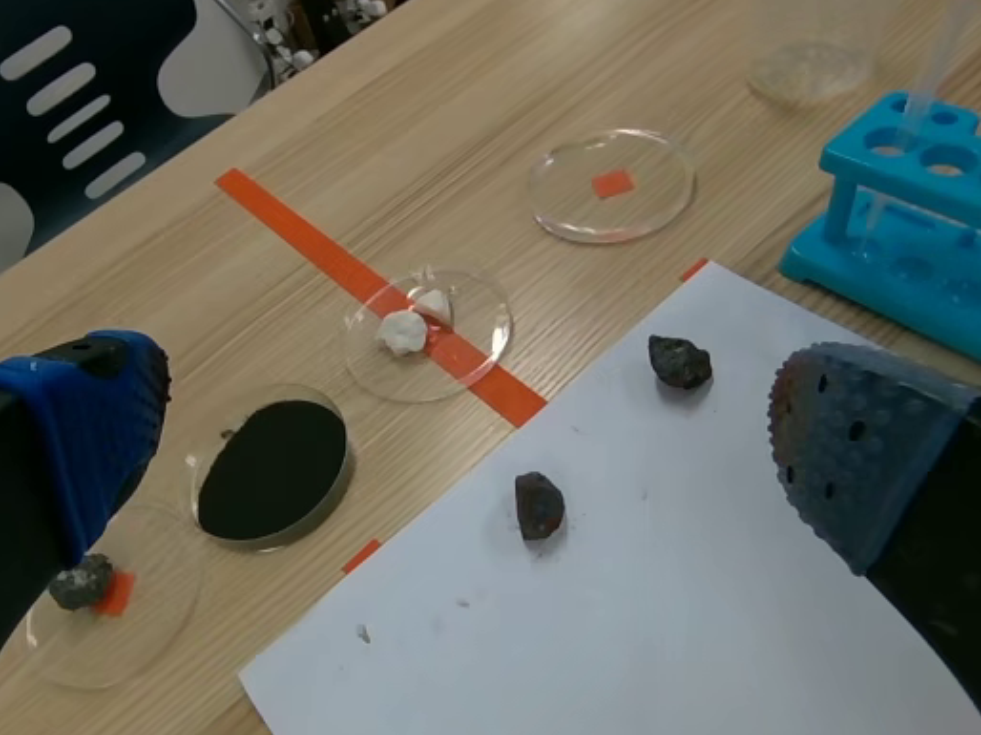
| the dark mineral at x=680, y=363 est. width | 25 millimetres. |
